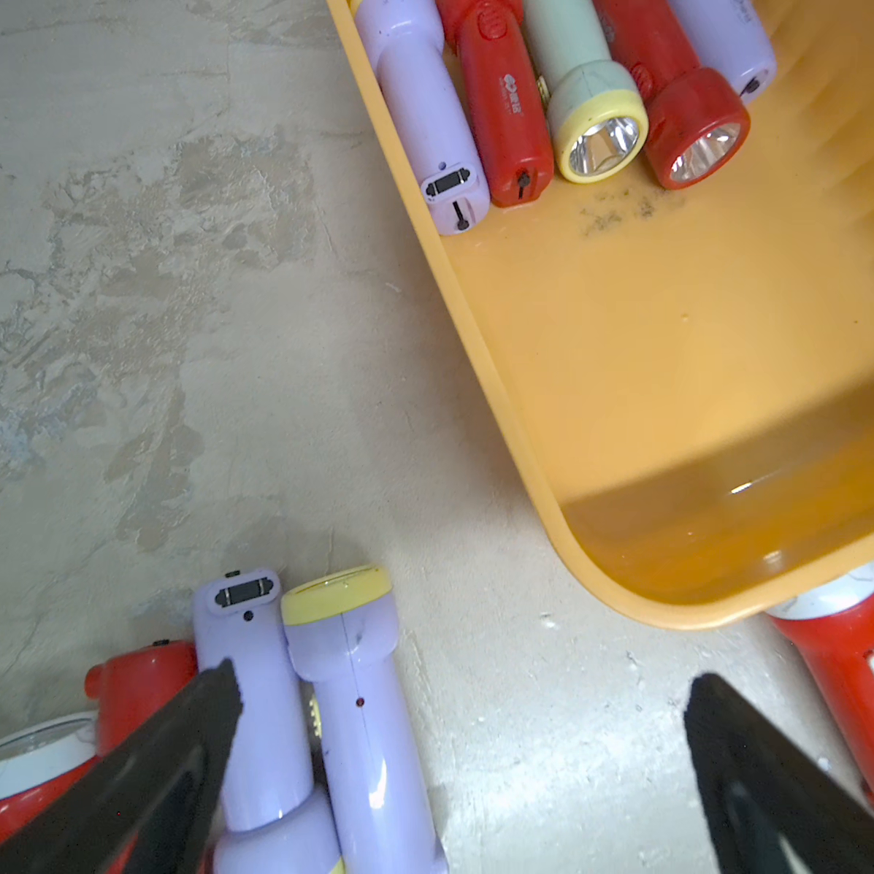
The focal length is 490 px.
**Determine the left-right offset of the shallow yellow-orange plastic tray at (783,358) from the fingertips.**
16.3 cm to the right

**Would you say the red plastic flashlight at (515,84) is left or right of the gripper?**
Right

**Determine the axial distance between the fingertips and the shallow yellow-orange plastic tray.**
Around 17.8 cm

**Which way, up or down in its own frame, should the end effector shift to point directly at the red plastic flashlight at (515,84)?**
Up

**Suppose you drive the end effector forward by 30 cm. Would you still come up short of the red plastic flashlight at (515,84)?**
Nope

